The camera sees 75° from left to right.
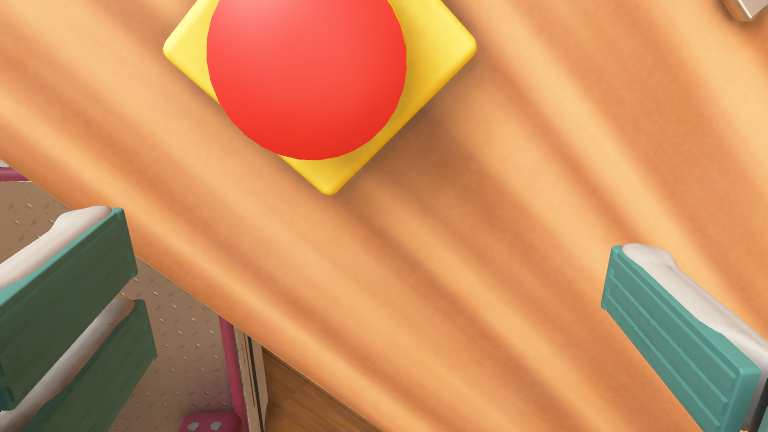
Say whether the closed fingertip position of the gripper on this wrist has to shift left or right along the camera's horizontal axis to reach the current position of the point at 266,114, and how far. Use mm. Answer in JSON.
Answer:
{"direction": "left", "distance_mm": 34}

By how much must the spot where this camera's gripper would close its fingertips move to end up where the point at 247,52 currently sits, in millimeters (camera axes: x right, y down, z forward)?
(-37, -64, 14)

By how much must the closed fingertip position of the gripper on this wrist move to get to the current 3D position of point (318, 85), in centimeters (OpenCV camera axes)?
(-1.7, -5.5, 1.7)

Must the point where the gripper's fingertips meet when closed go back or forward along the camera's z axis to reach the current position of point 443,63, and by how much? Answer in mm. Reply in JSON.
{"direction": "forward", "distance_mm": 65}

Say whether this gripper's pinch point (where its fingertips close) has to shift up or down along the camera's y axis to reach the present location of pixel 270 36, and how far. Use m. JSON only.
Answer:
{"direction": "up", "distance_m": 0.068}

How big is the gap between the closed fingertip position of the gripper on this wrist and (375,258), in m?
0.127

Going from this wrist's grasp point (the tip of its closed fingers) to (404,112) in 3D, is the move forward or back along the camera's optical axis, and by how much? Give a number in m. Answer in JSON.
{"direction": "forward", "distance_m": 0.073}

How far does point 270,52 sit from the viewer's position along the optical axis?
0.144 metres

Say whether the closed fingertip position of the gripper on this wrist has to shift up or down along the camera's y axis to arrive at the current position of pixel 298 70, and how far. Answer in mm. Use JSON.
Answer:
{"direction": "up", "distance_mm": 59}

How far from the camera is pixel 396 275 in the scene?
0.263m

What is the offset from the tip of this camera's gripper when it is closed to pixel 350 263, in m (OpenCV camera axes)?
(-0.015, 0.008, 0.128)

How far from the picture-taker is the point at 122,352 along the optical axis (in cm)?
11.9

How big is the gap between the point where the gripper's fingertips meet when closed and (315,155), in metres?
0.051

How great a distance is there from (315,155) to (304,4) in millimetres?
45

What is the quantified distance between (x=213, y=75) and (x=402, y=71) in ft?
0.187

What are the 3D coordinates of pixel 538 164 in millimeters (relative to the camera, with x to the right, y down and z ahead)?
(74, -25, 241)

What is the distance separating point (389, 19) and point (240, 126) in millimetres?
56

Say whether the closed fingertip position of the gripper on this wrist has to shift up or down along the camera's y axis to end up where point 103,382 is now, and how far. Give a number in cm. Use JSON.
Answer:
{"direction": "down", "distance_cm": 2.0}

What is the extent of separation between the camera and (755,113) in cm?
23.4

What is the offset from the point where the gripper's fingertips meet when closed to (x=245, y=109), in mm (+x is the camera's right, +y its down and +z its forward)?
(-40, -49, 21)
